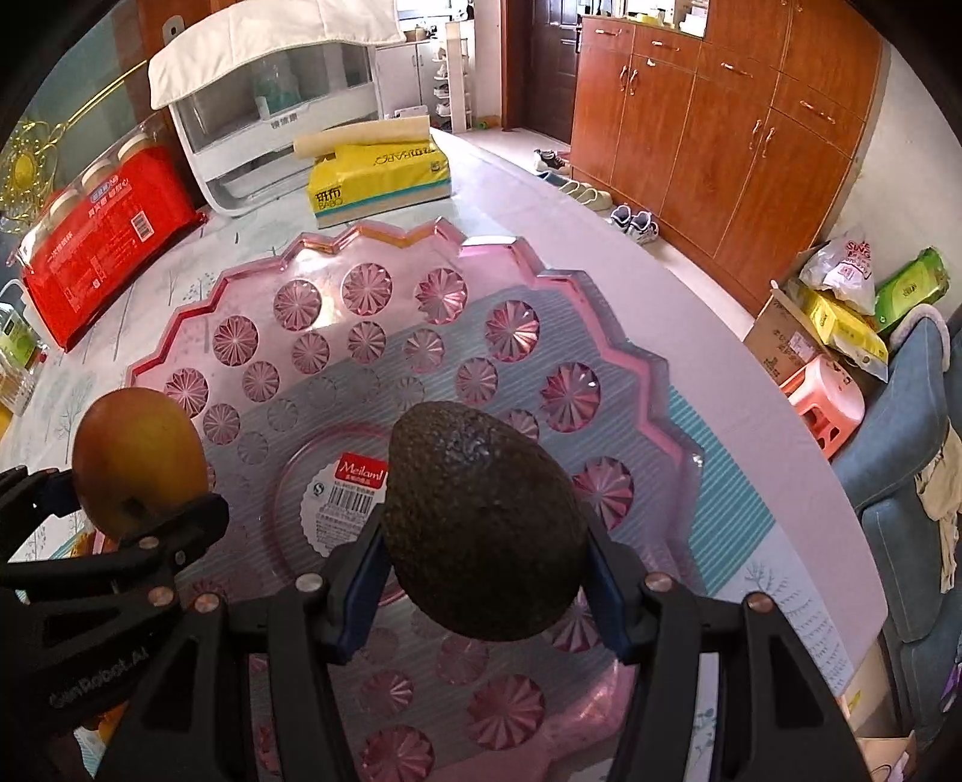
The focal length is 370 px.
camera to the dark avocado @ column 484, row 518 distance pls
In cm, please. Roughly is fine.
Approximately 8 cm
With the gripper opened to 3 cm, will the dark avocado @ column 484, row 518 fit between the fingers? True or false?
False
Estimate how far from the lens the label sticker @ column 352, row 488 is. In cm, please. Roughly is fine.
Approximately 17 cm
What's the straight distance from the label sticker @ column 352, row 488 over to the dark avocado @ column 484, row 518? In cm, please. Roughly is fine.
Approximately 11 cm
